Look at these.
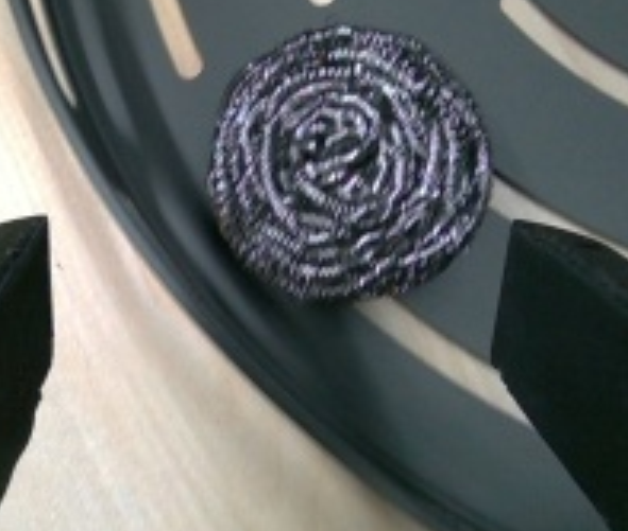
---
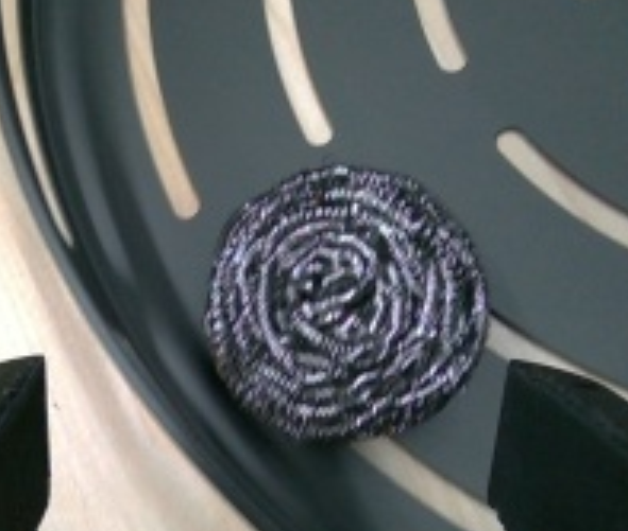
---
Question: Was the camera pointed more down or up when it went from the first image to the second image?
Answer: up

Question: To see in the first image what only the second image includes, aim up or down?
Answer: up

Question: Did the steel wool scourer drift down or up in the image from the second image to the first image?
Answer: up

